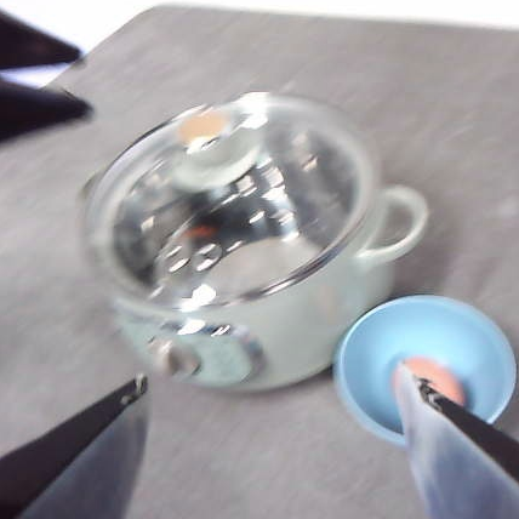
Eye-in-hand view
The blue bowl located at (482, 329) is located 305 mm from the end effector's fingertips.
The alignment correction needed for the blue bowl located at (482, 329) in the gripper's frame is 149 mm right and 103 mm down.
